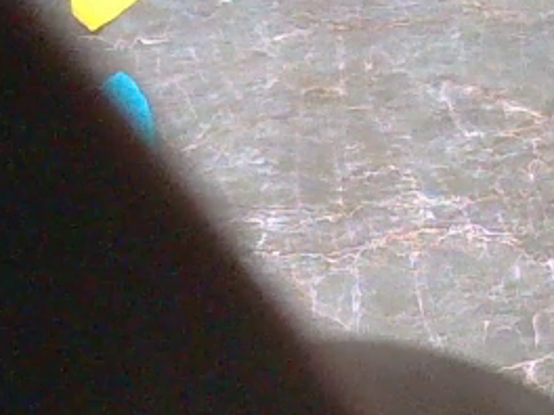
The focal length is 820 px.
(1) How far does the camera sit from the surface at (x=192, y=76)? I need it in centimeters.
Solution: about 38.6cm
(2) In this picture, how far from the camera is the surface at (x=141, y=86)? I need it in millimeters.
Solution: about 385mm
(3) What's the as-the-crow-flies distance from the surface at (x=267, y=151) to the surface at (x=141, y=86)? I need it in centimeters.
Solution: about 7.2cm
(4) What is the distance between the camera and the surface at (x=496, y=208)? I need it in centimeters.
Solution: about 32.4cm
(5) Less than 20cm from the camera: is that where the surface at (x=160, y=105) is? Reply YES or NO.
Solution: NO
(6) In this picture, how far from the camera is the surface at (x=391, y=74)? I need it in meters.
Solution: about 0.370m
